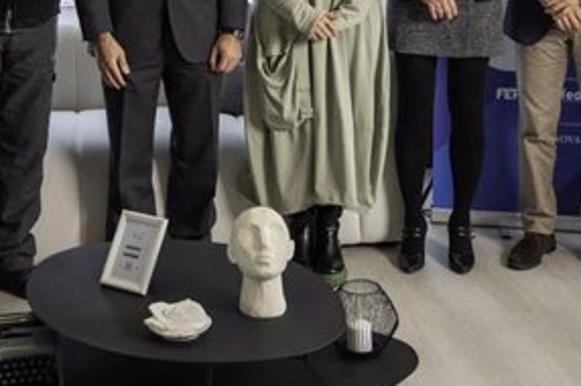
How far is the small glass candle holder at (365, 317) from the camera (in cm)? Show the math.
Endpoints: (364, 278), (364, 356)
Physical span ≈ 18.1 cm
Span in pixels = 356 - 278 = 78 px
Focal length ≈ 1180 px
Depth = focal length * physical span / span in pixels = 1180 * 18.1 / 78 = 273.8 cm
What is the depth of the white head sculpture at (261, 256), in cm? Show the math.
Endpoints: (260, 206), (260, 319)
Physical span ≈ 24.1 cm
Span in pixels = 319 - 206 = 113 px
Depth = focal length * physical span / span in pixels = 1180 * 24.1 / 113 = 251.7 cm
